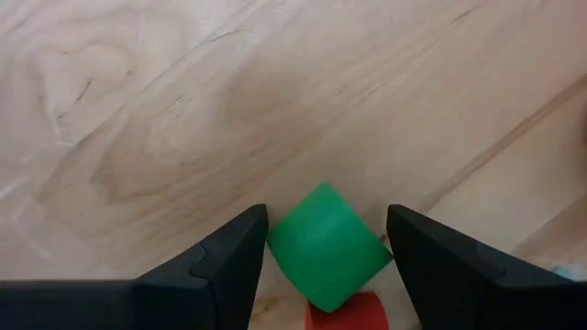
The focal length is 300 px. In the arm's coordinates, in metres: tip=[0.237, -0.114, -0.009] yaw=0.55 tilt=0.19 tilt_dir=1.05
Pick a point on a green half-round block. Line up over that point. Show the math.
Green half-round block: pixel (331, 253)
Where the gripper would land: (323, 219)
Gap right in the picture ≈ -0.002 m
Gap up in the picture ≈ -0.005 m
Picture right, in the arm's axes = (cos(yaw), sin(yaw)) = (cos(0.55), sin(0.55)) = (0.853, 0.523)
Picture up, in the arm's axes = (-sin(yaw), cos(yaw)) = (-0.523, 0.853)
Move = gap right × picture right + gap up × picture up = -0.002 × (0.853, 0.523) + (-0.005) × (-0.523, 0.853) = (0.001, -0.005) m
Goal = tip + move = (0.237, -0.114) + (0.001, -0.005) = (0.238, -0.119) m
Distance to move = √(0.001² + (-0.005)²) = 0.005 m
Lined up to begin with (within 0.02 m)? 0.005 < 0.02, so yes
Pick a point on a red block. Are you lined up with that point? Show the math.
Red block: pixel (359, 314)
Where the gripper would land: (323, 219)
Gap right in the picture ≈ 0.012 m
Gap up in the picture ≈ -0.034 m
Picture right, in the arm's axes = (cos(yaw), sin(yaw)) = (cos(0.55), sin(0.55)) = (0.853, 0.523)
Picture up, in the arm's axes = (-sin(yaw), cos(yaw)) = (-0.523, 0.853)
Move = gap right × picture right + gap up × picture up = 0.012 × (0.853, 0.523) + (-0.034) × (-0.523, 0.853) = (0.028, -0.023) m
Goal = tip + move = (0.237, -0.114) + (0.028, -0.023) = (0.265, -0.137) m
Distance to move = √(0.028² + (-0.023)²) = 0.036 m
Lined up (within 0.02 m)? 0.036 ≥ 0.02, so no
